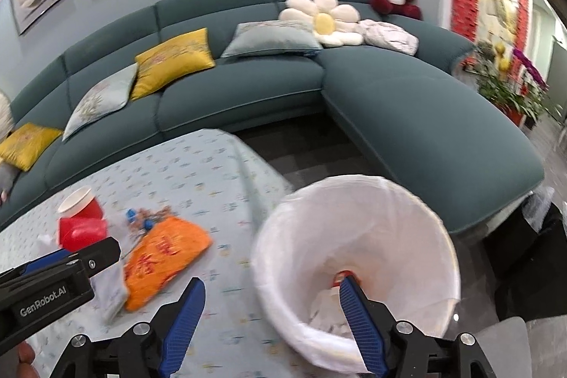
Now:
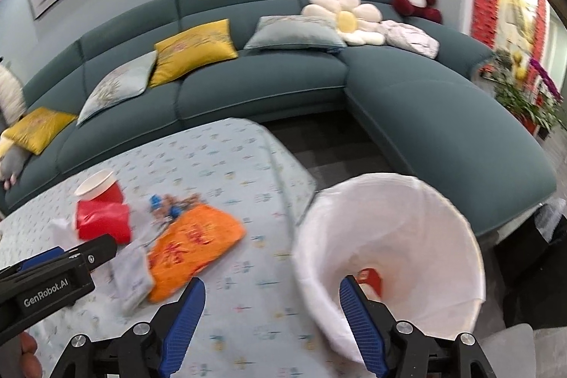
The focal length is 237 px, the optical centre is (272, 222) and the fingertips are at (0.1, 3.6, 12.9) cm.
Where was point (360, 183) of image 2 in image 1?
[324, 187]
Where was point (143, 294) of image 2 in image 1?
[119, 304]
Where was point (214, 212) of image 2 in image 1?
[182, 223]
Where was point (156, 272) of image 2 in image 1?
[130, 283]
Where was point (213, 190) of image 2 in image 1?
[184, 201]
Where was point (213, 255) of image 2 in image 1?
[181, 265]
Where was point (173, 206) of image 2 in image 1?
[146, 219]
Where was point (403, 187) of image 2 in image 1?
[369, 188]
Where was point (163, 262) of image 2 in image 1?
[136, 273]
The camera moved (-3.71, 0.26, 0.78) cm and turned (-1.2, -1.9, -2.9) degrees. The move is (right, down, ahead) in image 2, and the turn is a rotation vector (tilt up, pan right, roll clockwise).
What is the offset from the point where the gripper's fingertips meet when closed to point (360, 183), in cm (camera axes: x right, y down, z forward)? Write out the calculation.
In image 1: (324, 187)
Lens distortion: too large to triangulate
Depth: about 30.2 cm
Right of the camera: about 11.9 cm
Down from the camera: about -5.2 cm
Offset = (right, down, depth) - fingertips = (11.9, -5.2, 30.2) - (0.1, 3.6, 12.9) = (11.8, -8.8, 17.3) cm
Between the fingers? no
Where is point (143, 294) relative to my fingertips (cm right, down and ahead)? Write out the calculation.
In image 1: (119, 304)
Lens distortion: too large to triangulate
Depth: about 24.9 cm
Right of the camera: about -15.8 cm
Down from the camera: about 8.8 cm
Offset = (right, down, depth) - fingertips = (-15.8, 8.8, 24.9) - (0.1, 3.6, 12.9) = (-15.9, 5.2, 12.0) cm
Between the fingers? no
